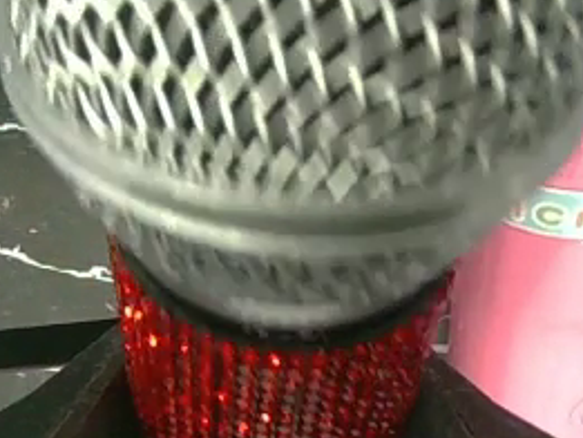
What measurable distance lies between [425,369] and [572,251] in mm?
33

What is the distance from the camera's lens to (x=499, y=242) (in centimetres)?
13.7

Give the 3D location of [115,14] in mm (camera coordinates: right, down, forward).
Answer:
(-15, -17, 74)

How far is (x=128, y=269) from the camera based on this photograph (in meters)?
0.099

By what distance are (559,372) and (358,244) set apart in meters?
0.088

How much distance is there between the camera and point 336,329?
96 millimetres

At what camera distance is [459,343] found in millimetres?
159

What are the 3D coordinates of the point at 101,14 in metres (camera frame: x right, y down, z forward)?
(-0.016, -0.017, 0.074)

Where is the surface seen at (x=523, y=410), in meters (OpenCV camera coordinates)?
(0.042, 0.035, 0.160)

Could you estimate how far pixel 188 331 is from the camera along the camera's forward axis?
0.099 m

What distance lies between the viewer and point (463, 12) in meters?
0.074

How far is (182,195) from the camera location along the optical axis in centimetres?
7.8

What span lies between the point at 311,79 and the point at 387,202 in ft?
0.042

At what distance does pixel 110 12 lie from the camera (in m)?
0.074

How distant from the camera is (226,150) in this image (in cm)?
7.5

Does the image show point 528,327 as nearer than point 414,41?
No

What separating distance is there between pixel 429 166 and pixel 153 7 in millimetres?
27

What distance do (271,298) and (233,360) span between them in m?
0.015

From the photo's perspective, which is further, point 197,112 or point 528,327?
point 528,327

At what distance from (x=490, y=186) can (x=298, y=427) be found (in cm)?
4.5

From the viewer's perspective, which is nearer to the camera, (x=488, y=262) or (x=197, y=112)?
(x=197, y=112)
